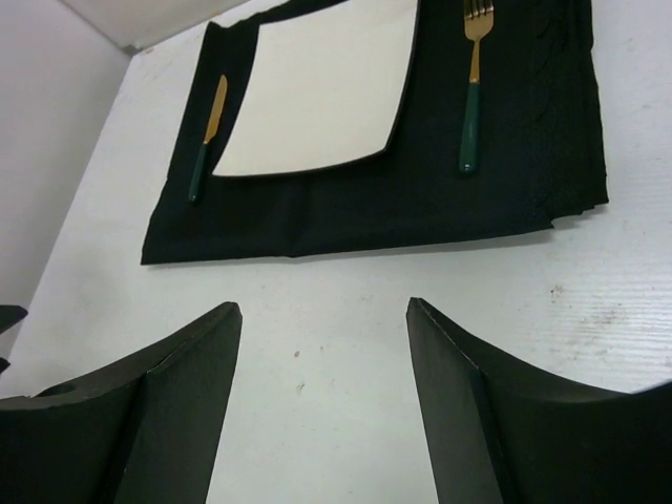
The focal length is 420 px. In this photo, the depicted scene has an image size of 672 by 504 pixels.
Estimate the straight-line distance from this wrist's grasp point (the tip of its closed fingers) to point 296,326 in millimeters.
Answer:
210

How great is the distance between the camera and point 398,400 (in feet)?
0.94

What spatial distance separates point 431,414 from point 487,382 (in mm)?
44

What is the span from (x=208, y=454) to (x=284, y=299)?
10.25 inches

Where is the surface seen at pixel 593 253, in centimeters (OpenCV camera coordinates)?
(15.9, -0.1, 25.5)

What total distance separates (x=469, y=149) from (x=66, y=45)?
78.9 centimetres

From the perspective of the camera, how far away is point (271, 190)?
0.41 meters

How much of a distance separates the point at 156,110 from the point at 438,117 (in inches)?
18.79

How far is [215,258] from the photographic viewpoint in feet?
1.39

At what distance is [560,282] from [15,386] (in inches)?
26.69

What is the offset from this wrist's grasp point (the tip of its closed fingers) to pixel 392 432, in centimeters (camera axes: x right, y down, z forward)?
(4.2, 10.1, 13.2)

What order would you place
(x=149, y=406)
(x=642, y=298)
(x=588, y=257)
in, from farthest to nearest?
(x=588, y=257) → (x=642, y=298) → (x=149, y=406)

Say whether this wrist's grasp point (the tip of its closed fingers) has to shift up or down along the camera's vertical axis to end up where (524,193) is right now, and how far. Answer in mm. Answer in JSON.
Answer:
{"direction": "up", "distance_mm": 59}

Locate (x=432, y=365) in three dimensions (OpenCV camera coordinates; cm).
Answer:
(2.5, 2.9, 10.9)

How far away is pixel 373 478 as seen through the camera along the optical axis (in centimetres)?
27.7

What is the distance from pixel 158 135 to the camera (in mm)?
601

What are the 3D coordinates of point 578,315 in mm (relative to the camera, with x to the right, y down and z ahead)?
(144, 36, 248)

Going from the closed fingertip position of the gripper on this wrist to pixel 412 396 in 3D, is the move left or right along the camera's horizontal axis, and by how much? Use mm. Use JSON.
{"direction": "right", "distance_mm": 56}

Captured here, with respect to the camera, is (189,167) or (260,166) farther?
(189,167)

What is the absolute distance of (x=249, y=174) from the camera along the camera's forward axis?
0.42 m

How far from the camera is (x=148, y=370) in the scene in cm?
8.5

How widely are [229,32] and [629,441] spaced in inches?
24.78

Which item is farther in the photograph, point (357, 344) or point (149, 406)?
point (357, 344)

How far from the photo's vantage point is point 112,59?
0.81 m

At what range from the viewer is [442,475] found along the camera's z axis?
10.1 cm

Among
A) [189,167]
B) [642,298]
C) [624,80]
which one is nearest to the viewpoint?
[642,298]

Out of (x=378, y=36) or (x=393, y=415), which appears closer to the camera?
(x=393, y=415)
